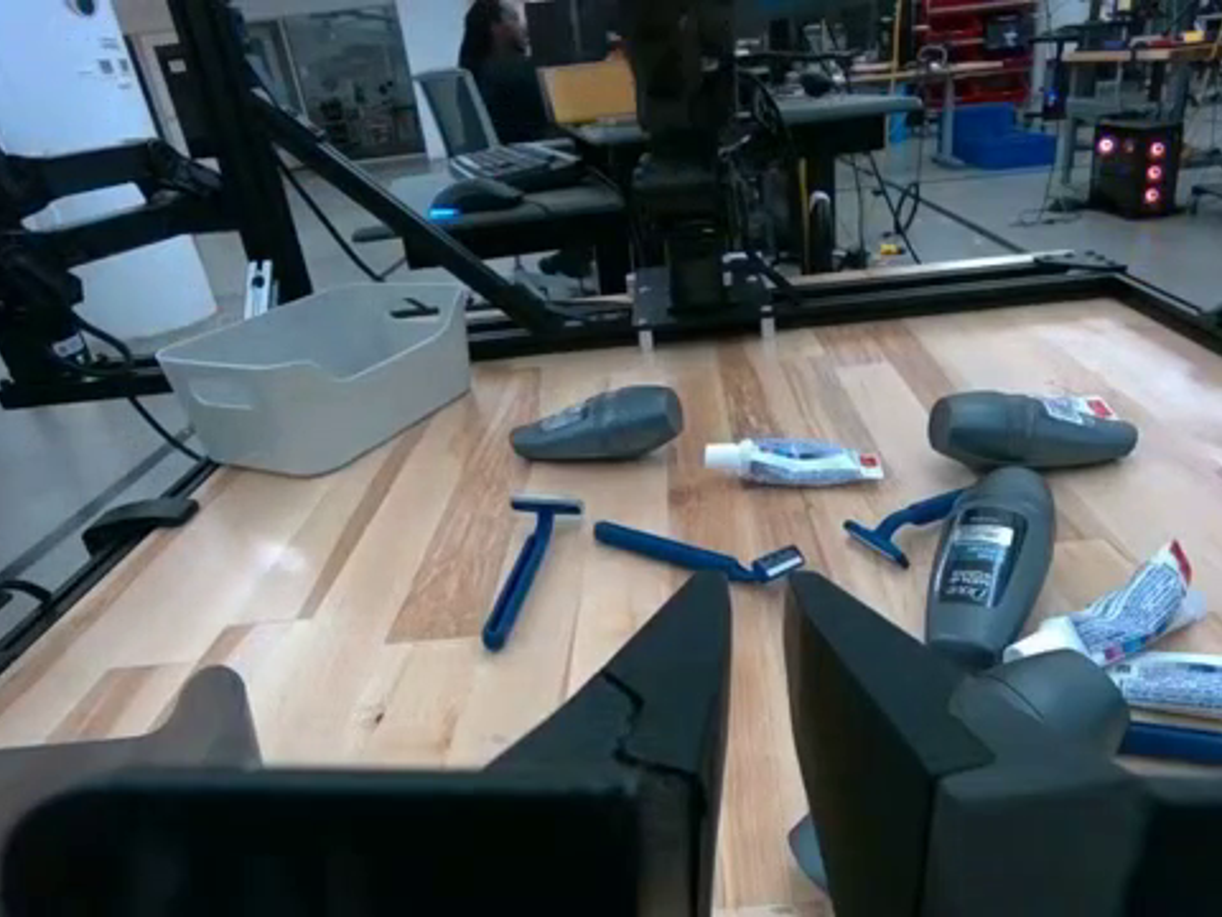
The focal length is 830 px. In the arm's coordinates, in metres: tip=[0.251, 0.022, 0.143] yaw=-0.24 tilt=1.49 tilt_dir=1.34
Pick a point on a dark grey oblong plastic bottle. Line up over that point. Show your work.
Dark grey oblong plastic bottle: pixel (991, 429)
Going straight down, the gripper lands: below the image
Gap right in the image ≈ 0.149 m
Gap up in the image ≈ 0.326 m
Image right, in the arm's axes = (cos(yaw), sin(yaw)) = (cos(-0.24), sin(-0.24)) = (0.971, -0.238)
Image up, in the arm's axes = (-sin(yaw), cos(yaw)) = (0.238, 0.971)
Move = gap right × image right + gap up × image up = 0.149 × (0.971, -0.238) + 0.326 × (0.238, 0.971) = (0.222, 0.281) m
New position = tip + move = (0.251, 0.022) + (0.222, 0.281) = (0.473, 0.303) m
Distance to move = √(0.222² + 0.281²) = 0.358 m
Lined up already (within 0.02 m)? 0.358 ≥ 0.02, so no
